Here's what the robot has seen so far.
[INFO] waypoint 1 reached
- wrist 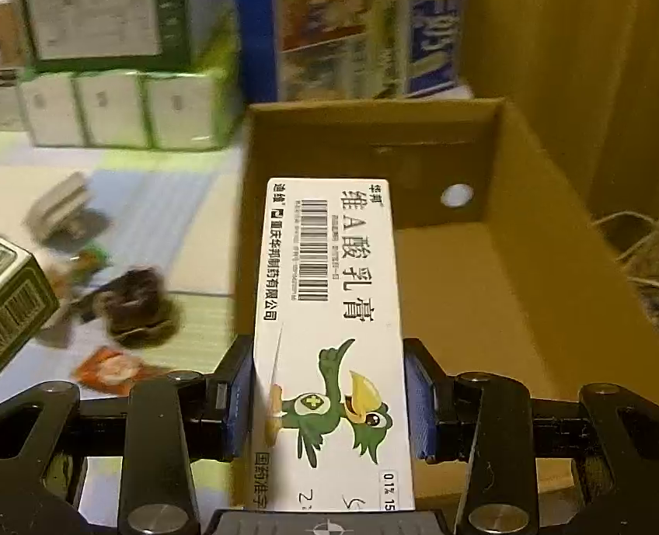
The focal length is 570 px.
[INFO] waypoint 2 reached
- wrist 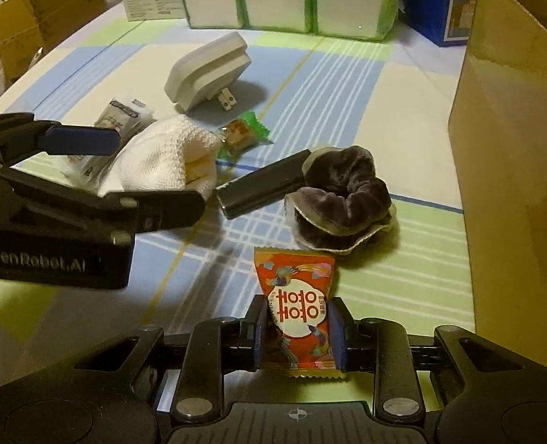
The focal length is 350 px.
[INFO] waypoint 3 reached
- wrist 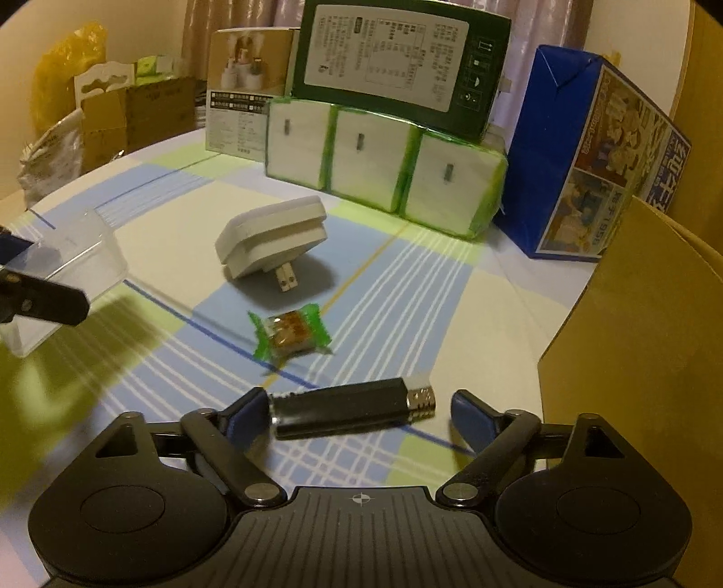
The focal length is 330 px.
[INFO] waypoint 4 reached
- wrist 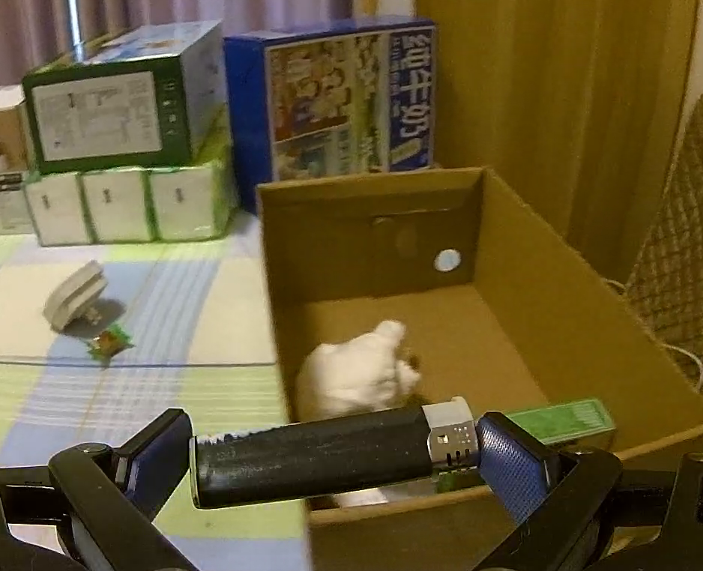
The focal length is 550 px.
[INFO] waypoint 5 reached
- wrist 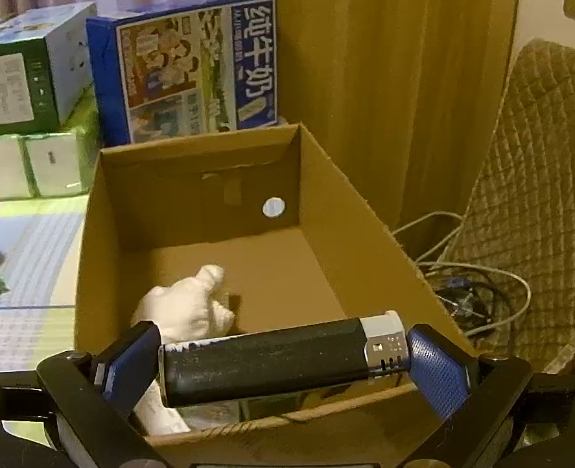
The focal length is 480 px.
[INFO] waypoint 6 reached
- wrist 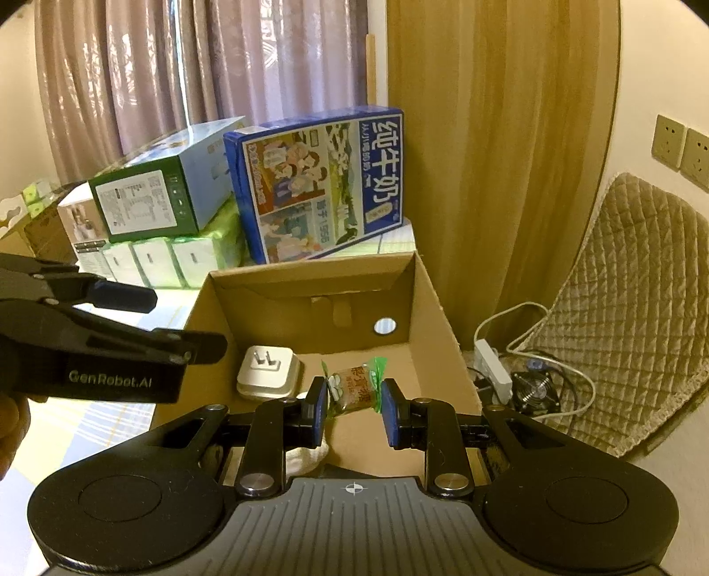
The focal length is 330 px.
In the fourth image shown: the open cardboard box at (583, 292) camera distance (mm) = 367
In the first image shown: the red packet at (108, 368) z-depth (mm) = 396
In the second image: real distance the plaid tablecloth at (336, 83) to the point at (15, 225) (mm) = 274
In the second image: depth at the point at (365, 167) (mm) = 186
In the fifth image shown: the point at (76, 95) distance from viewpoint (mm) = 643
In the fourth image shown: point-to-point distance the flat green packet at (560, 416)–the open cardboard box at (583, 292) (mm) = 87
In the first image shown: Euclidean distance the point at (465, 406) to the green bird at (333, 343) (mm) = 42
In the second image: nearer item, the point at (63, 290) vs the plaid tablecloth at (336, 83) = point at (63, 290)
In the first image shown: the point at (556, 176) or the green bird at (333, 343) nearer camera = green bird at (333, 343)
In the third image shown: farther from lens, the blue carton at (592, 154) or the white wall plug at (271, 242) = blue carton
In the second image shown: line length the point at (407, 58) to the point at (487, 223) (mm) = 236
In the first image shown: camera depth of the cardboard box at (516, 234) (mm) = 458
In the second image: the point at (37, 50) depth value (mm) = 859
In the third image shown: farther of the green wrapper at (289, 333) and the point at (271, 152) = point at (271, 152)
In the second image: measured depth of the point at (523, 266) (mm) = 111
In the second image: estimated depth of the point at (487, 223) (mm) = 155
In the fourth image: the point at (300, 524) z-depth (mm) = 343
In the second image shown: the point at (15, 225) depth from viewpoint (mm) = 87
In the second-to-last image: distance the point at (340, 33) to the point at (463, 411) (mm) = 805
